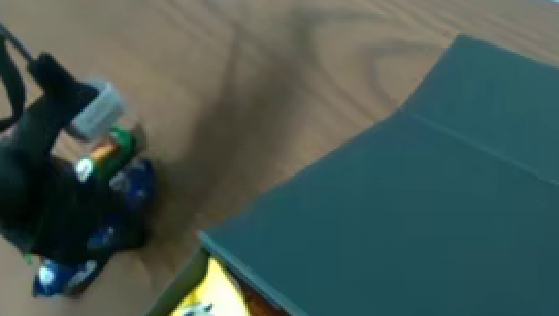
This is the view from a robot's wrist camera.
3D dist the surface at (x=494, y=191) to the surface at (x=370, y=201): 7.8 centimetres
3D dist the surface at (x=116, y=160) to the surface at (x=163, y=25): 17.3 centimetres
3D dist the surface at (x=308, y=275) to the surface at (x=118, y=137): 29.3 centimetres
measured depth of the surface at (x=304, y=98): 55.4 centimetres
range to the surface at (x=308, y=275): 37.6 centimetres
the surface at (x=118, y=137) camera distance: 60.9 centimetres
